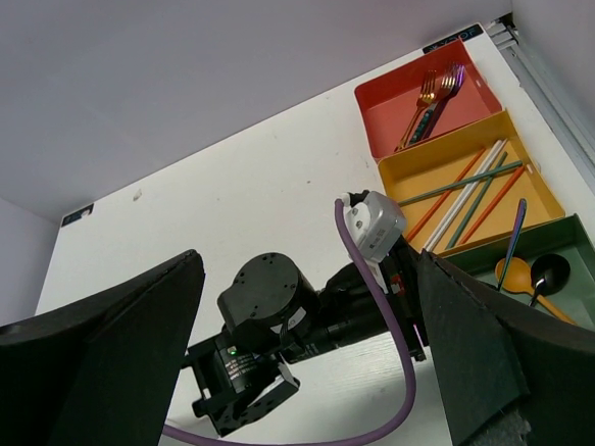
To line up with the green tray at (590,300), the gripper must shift right.
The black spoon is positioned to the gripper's right.
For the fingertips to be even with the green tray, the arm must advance 13 cm.
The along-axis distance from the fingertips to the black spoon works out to 17 cm.
